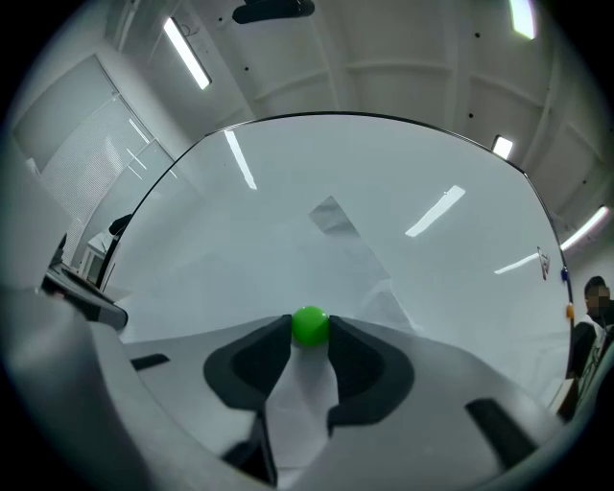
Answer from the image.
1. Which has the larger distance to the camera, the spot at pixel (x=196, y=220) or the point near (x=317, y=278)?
That's the spot at pixel (x=196, y=220).
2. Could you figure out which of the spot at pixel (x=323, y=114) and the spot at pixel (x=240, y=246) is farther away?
I think the spot at pixel (x=323, y=114).
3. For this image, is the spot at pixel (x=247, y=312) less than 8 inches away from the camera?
Yes
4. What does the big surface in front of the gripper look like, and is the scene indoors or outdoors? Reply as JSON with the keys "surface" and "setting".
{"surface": "glossy white board with a dark edge", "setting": "indoors"}
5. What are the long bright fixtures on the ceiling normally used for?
lighting the room
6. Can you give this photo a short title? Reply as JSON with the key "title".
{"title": "Gripper with a small green ball between its fingers"}
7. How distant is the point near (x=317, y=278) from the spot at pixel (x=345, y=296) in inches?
Best guess: 1.1 inches.
